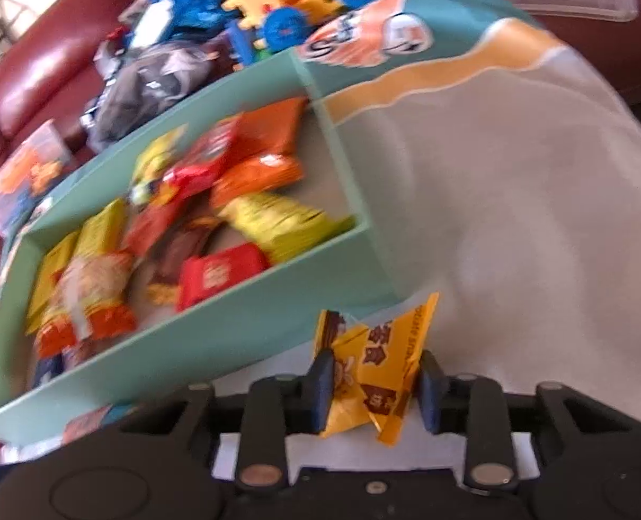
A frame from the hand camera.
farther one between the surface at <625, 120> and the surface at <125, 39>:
the surface at <125, 39>
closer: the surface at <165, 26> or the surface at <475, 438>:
the surface at <475, 438>
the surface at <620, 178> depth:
17 centimetres
